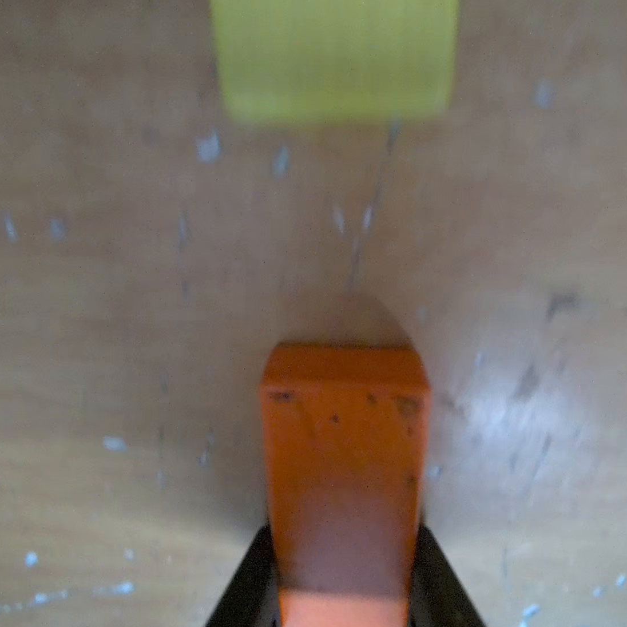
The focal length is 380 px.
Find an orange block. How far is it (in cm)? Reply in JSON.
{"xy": [345, 401], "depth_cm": 6.6}
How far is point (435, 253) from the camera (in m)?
0.067
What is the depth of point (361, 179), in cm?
6.3
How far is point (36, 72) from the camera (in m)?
0.058
